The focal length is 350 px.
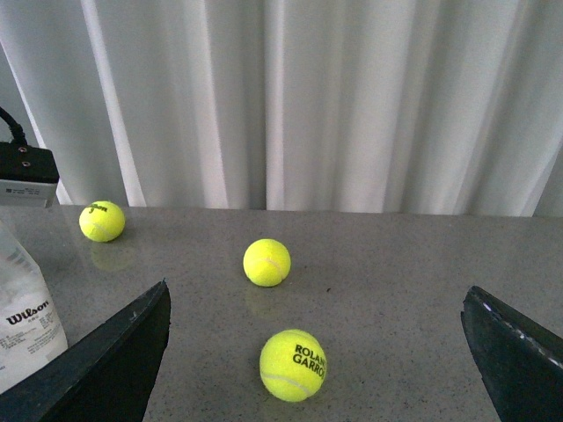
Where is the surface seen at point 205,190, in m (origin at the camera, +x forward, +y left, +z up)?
(0.705, 0.154, 0.050)

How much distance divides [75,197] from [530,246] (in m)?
0.863

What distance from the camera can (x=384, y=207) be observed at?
2.409ft

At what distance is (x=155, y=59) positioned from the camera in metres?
0.578

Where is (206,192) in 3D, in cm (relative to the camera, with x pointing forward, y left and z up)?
(70.7, 15.2, 4.7)

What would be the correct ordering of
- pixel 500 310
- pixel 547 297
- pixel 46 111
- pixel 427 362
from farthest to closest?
pixel 46 111
pixel 547 297
pixel 427 362
pixel 500 310

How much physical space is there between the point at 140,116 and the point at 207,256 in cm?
27.4

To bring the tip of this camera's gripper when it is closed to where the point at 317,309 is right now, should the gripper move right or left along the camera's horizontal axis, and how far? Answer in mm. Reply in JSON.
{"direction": "right", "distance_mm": 39}

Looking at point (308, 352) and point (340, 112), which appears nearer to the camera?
point (308, 352)

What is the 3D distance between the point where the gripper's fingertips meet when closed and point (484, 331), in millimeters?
46

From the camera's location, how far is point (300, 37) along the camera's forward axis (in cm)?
55.2

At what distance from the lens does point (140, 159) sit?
644mm

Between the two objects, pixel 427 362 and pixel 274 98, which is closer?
pixel 427 362

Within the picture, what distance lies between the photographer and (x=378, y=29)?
21.45 inches

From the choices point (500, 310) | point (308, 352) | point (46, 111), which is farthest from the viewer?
point (46, 111)

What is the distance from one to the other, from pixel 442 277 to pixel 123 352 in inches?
21.50

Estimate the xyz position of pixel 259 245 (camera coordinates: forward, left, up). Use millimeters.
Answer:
(490, 31, -42)

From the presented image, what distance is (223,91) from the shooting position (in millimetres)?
587

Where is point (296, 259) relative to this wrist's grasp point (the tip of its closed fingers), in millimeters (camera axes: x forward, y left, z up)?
(467, -16, -49)

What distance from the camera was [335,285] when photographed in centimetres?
51.6

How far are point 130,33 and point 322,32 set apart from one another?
0.303 meters

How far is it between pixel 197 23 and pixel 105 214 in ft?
1.096

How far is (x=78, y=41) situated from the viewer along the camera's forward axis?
56.6 cm

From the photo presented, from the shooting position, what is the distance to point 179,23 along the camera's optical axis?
1.794ft

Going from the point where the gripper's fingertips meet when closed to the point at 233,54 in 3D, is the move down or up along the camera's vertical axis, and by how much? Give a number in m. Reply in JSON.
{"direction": "up", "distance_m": 0.285}

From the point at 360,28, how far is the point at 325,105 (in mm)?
135

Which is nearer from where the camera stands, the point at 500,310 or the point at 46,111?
the point at 500,310
